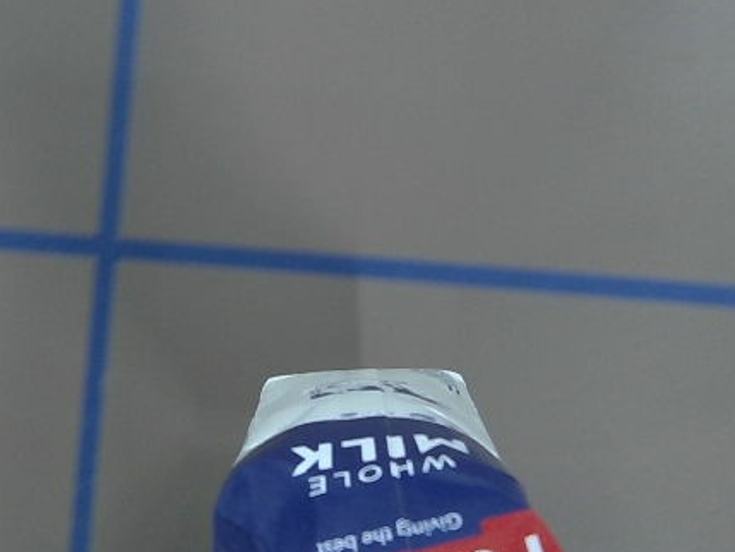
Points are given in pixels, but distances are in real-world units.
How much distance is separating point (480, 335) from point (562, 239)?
59mm

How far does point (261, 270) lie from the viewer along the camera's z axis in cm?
37.9

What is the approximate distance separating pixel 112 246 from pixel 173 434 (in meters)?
0.096

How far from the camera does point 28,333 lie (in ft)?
1.248

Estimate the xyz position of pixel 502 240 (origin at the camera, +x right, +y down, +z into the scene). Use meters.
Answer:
(0.063, -0.016, 0.379)

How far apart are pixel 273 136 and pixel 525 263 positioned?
0.437 ft

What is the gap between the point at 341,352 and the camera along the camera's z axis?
37.9cm

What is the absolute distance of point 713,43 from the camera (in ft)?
1.242

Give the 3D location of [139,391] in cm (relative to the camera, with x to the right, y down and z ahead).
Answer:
(-11.0, 5.6, 38.0)

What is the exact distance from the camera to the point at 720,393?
379mm

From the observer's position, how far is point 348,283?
0.378 metres

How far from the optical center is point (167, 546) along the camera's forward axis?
380 millimetres

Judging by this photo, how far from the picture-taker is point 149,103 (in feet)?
1.246

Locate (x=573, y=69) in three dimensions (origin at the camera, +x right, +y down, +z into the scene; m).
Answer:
(0.096, -0.096, 0.378)

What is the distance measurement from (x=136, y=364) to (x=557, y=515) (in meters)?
0.213

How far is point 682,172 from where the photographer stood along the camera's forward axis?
0.379 m

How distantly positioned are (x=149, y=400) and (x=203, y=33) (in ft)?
0.585

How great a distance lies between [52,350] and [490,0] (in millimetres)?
268
